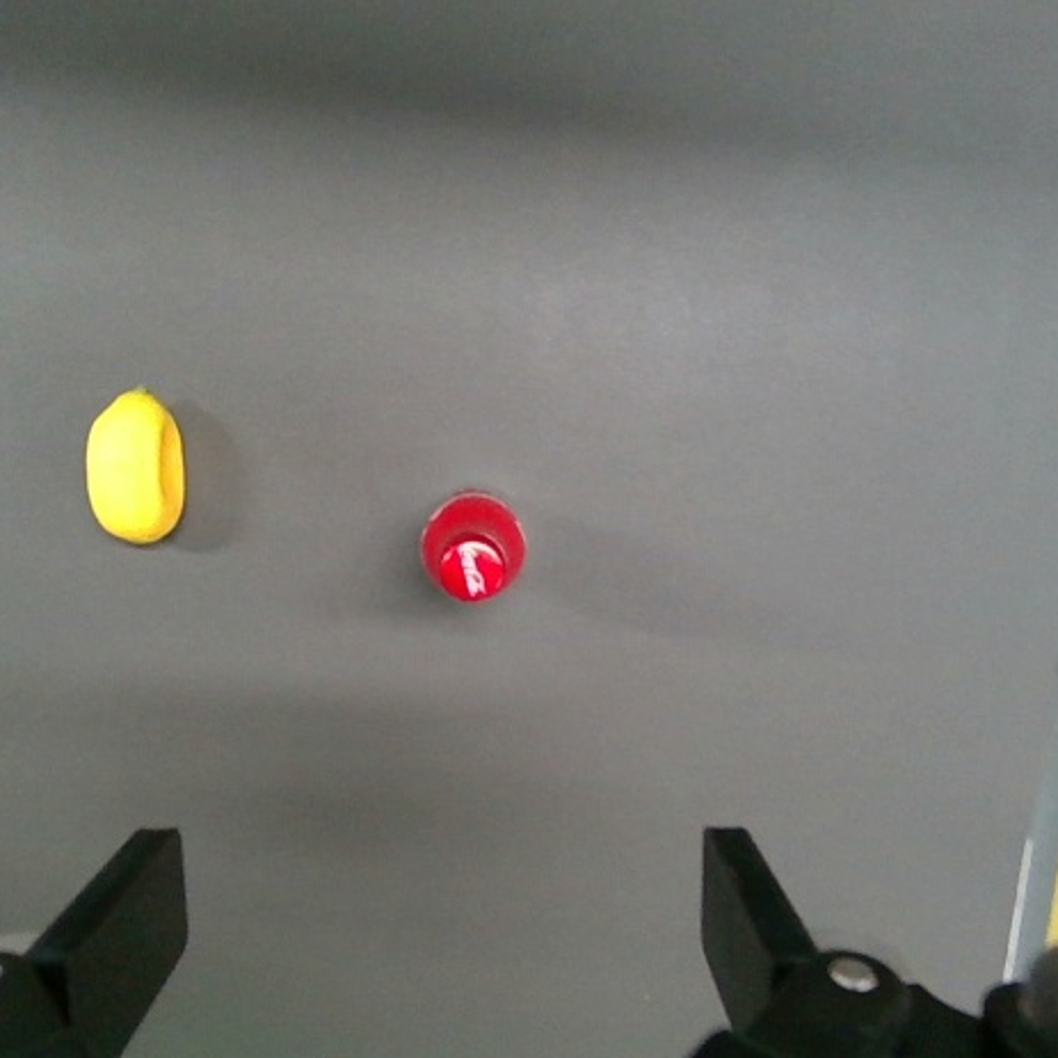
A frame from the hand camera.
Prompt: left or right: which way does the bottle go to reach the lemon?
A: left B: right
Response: A

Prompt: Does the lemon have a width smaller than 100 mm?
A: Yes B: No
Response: A

